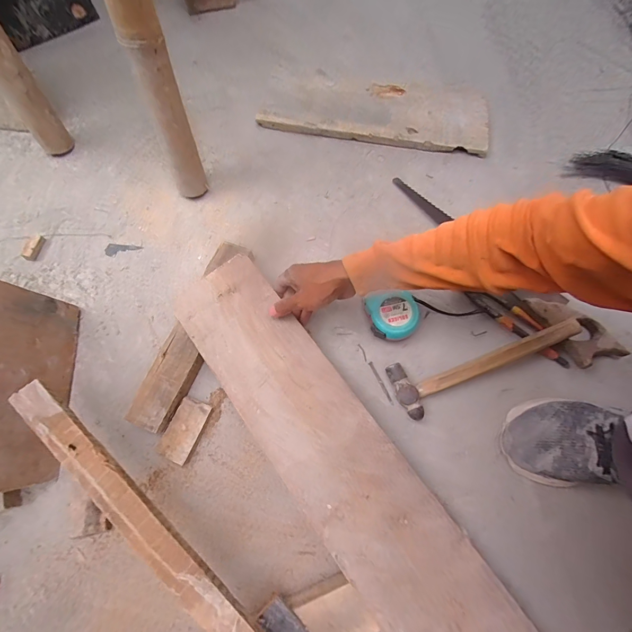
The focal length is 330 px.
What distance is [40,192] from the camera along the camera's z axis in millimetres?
636

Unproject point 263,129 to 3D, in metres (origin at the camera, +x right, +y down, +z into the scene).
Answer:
(-0.108, -0.381, 0.681)

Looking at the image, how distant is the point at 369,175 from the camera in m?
0.65

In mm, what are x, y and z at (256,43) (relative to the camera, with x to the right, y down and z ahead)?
(-137, -630, 770)

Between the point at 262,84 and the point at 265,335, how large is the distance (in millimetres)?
581

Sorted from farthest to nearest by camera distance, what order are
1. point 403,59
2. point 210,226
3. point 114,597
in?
point 403,59 > point 210,226 > point 114,597

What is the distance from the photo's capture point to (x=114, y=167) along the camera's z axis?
662 millimetres

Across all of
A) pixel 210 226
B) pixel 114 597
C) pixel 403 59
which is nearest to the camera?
pixel 114 597

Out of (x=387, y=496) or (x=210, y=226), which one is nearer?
(x=387, y=496)

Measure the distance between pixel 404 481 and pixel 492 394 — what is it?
0.640 feet

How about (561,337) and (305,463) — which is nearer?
(305,463)

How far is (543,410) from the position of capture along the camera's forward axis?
1.533 feet

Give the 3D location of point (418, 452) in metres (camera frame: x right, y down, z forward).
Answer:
(0.150, 0.201, 0.491)

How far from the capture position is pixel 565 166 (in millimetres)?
646

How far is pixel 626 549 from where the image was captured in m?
0.45

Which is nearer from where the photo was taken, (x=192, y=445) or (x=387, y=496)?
(x=387, y=496)

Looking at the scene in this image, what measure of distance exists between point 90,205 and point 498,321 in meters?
0.76

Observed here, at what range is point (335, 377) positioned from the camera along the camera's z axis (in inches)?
18.97

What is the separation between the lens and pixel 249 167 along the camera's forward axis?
0.66 metres

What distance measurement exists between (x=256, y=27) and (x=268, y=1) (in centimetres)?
11.9

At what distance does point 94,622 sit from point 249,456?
268 mm

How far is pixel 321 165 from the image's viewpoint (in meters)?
0.66

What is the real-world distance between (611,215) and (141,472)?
2.032ft
